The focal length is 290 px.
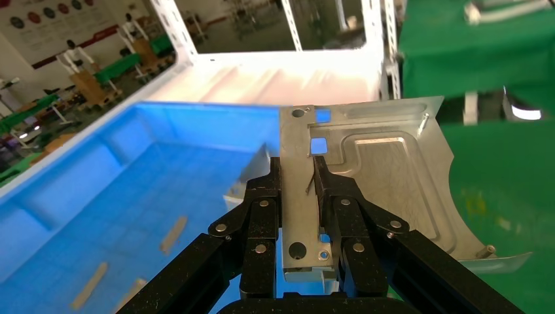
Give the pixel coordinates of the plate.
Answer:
(385, 176)

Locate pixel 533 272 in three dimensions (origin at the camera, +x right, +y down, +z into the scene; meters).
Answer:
(0.387, 0.170, 0.429)

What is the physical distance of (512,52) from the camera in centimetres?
111.9

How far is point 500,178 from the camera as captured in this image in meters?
0.573

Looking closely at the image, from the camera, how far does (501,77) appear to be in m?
1.179

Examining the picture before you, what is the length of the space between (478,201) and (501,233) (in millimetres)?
78

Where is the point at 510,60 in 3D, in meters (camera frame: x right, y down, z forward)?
(0.936, -0.403, 1.135)

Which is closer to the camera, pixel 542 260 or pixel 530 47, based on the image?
pixel 542 260

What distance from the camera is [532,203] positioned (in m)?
0.514

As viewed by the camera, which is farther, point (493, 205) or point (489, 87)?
point (489, 87)

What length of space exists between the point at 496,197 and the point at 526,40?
91.5cm

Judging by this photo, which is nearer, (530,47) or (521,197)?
(521,197)

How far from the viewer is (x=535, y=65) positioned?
3.661 ft

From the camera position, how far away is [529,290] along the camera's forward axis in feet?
1.354

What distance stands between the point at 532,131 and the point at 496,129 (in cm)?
6.5

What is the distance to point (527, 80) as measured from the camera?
1.150 metres

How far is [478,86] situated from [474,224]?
3.213 feet

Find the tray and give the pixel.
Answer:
(98, 183)

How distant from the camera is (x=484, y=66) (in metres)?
1.179
